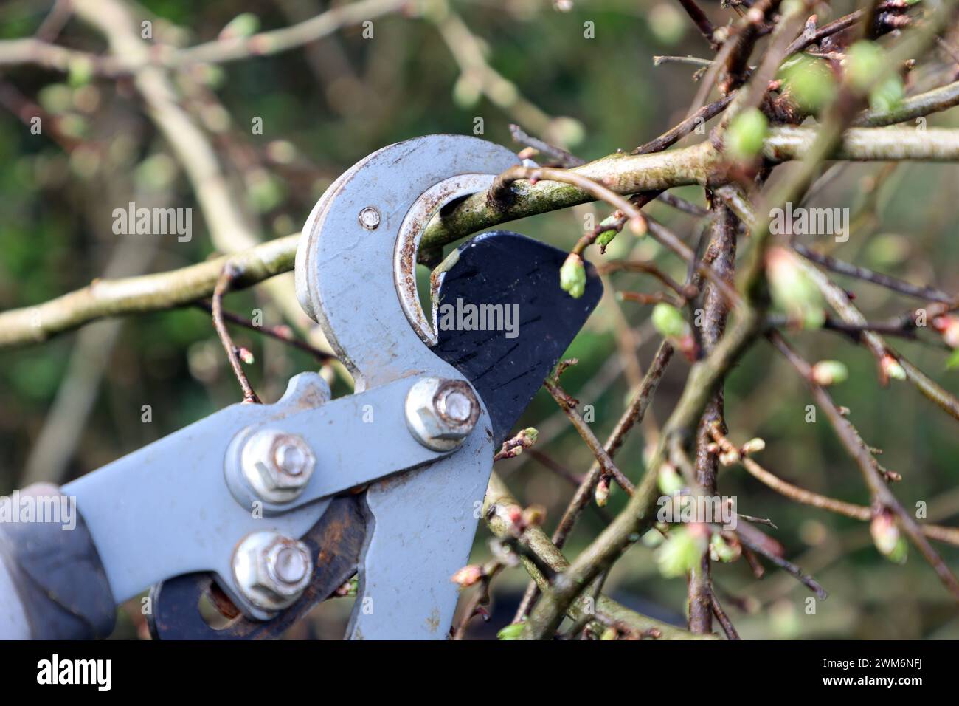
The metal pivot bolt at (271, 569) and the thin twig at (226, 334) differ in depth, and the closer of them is the metal pivot bolt.
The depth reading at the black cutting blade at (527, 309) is 365 millimeters.
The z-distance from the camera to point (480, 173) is 356 millimeters.
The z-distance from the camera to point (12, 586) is 301 millimeters.
